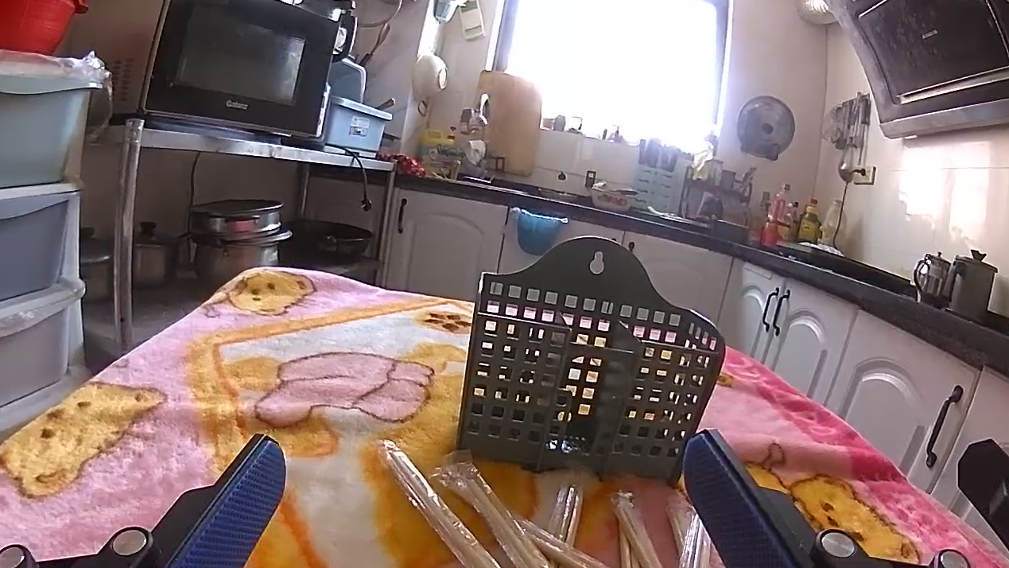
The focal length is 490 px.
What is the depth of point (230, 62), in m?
0.72
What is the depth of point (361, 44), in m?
1.79
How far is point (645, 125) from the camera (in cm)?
212.0
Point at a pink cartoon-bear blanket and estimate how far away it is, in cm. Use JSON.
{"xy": [78, 511], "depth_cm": 18.3}
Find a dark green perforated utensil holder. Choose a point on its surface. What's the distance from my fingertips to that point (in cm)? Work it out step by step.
Where the fingertips would meet: pixel (475, 437), depth: about 13.1 cm
Dark green perforated utensil holder: pixel (590, 383), depth: about 33.4 cm
Ahead = object depth - fingertip depth = 33.4 - 13.1 = 20.3 cm
Right of the fingertips: about 8.0 cm
Down from the fingertips: about 1.7 cm
Straight-line distance = sqrt(ahead^2 + right^2 + down^2) = sqrt(20.3^2 + 8.0^2 + 1.7^2) = 21.9 cm
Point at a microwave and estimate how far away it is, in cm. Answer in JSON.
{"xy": [230, 57], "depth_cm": 71.6}
